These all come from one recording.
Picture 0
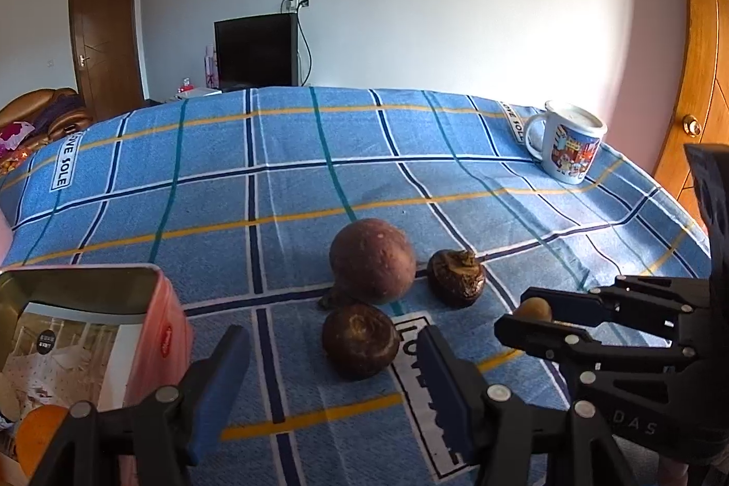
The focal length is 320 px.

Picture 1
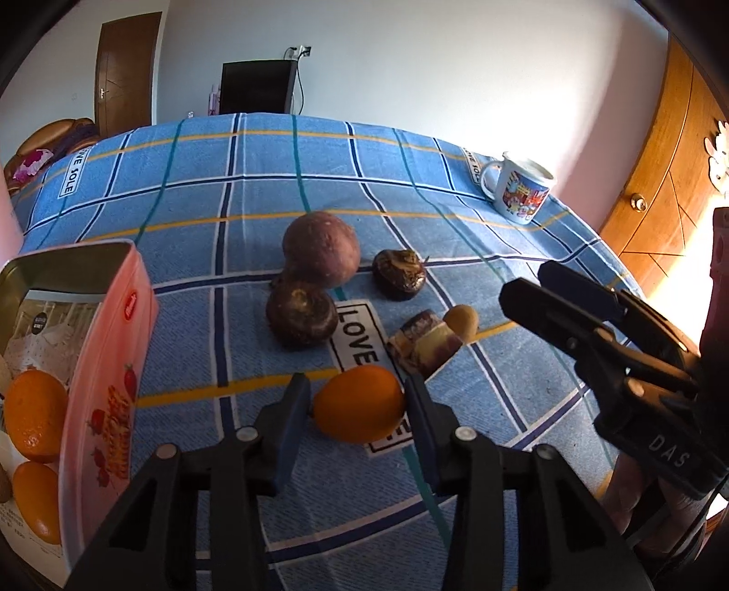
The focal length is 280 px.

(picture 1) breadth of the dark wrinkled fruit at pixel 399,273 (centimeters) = 3.7
